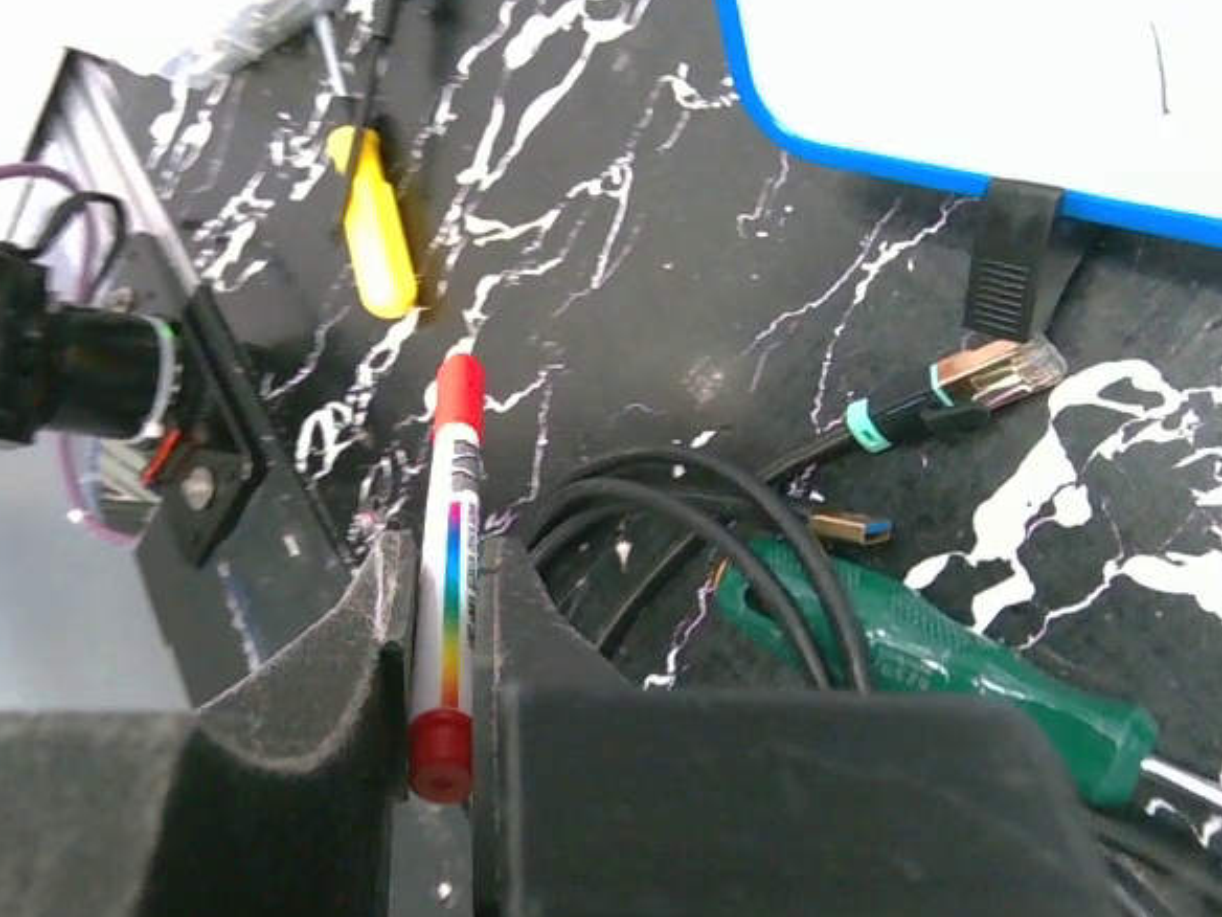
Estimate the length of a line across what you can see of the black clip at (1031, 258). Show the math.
Real size ~ 3.0 cm
Edge pixels: (1019, 339), (1043, 184)
Size in pixels = sqrt((1043 - 1019)**2 + (339 - 184)**2) = 157 px
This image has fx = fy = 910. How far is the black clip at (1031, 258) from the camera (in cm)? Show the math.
Depth = focal length * real size / size in pixels = 910 * 3.0 / 157 = 17.4 cm
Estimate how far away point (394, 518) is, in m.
0.331
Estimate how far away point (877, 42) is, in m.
0.175
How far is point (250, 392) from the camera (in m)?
0.410
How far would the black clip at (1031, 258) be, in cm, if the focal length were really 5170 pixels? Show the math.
Depth = focal length * real size / size in pixels = 5170 * 3.0 / 157 = 98.8 cm
